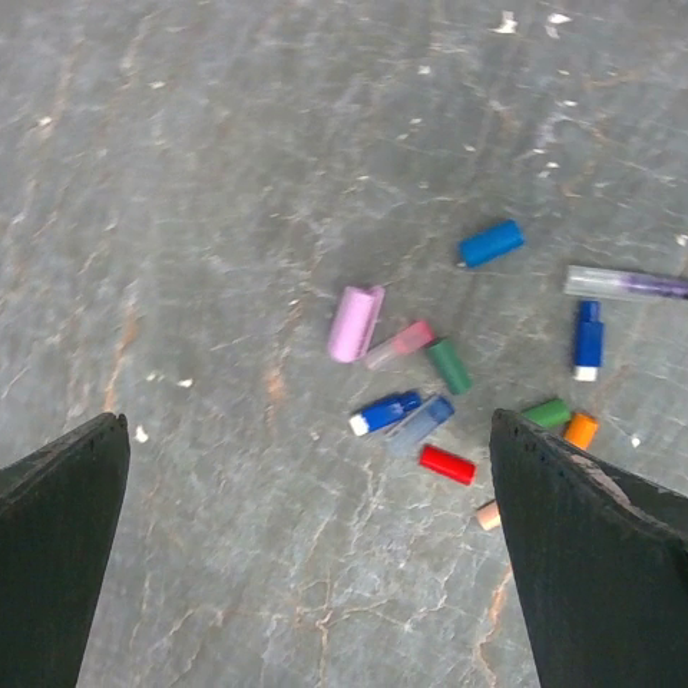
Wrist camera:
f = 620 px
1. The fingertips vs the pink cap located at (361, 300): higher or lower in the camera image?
Lower.
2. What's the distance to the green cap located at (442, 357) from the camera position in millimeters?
~338 millimeters.
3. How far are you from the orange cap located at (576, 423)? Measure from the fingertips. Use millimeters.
~227 millimeters.
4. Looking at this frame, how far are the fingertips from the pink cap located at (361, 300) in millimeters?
~188 millimeters.
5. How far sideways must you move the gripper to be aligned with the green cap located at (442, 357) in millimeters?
Right: 72 millimeters.
